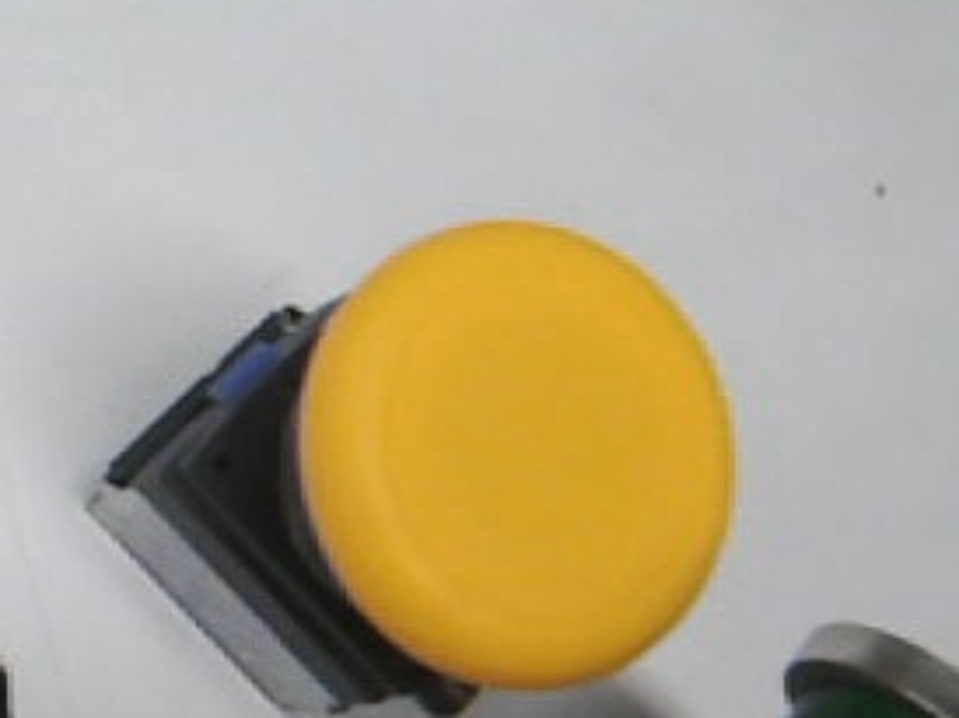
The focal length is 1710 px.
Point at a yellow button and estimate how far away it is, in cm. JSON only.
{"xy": [512, 408], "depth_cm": 14.0}
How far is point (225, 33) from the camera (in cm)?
21.7
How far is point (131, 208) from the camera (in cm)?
20.7
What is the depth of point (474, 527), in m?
0.136
